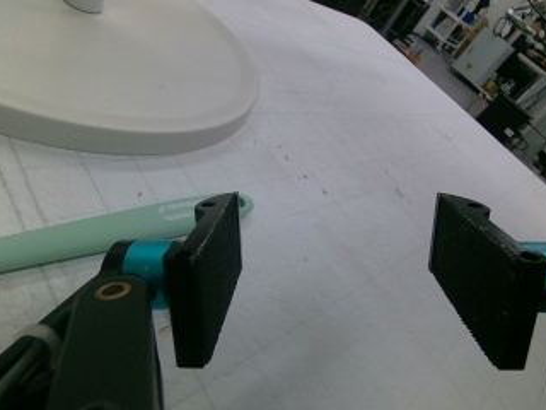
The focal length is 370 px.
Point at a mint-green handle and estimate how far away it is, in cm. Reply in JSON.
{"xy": [79, 238], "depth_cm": 11.6}
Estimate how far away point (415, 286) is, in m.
0.201
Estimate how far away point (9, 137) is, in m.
0.134
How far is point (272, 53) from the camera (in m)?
0.321
